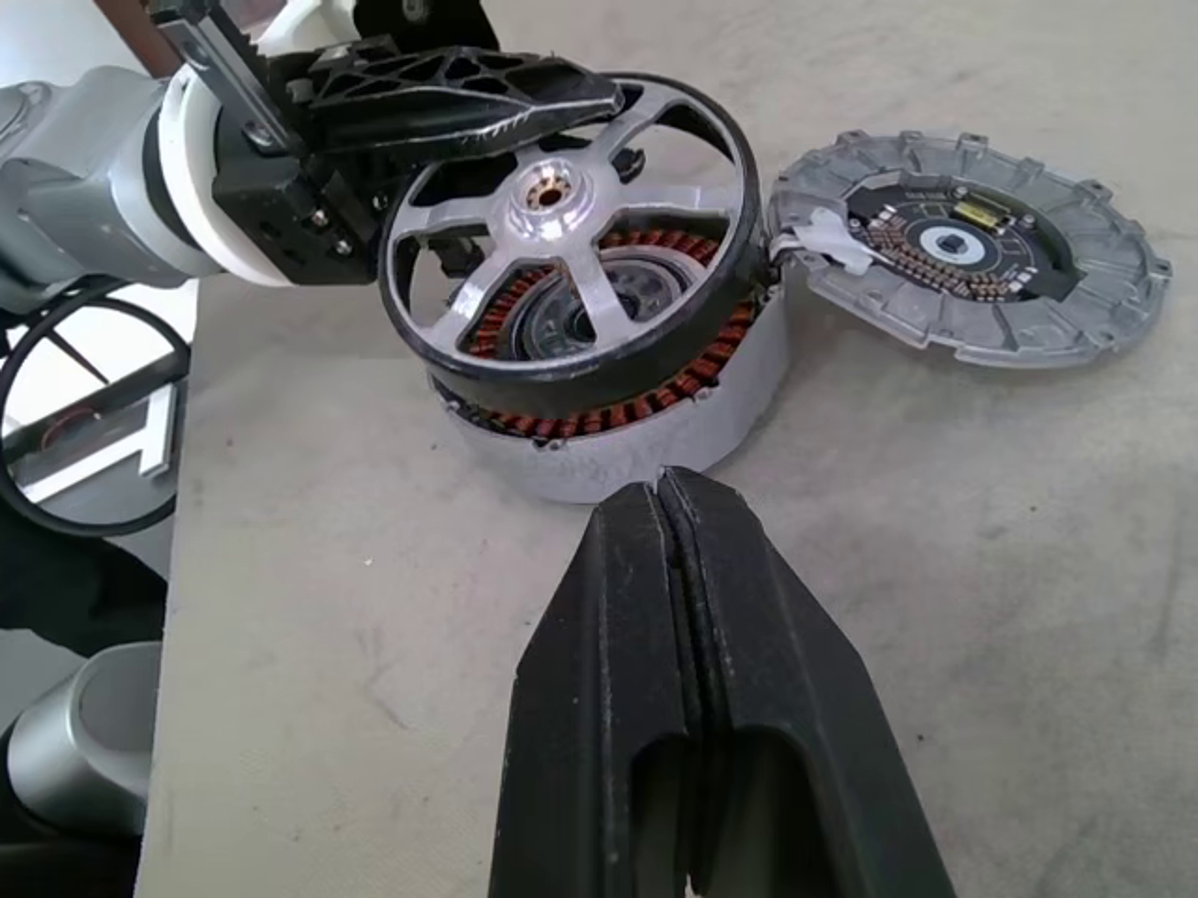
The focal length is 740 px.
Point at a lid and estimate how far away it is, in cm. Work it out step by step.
Location: (959, 244)
Opposite edges: (781, 175), (1152, 321)
Size in the image = sqrt((1152 - 781)^2 + (321 - 175)^2) = 399 px
Actual size ≈ 8.3 cm
Distance = focal length * actual size / size in the image = 740 * 8.3 / 399 = 15.4 cm
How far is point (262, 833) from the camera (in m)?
0.15
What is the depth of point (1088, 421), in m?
0.14
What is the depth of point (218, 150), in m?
0.18
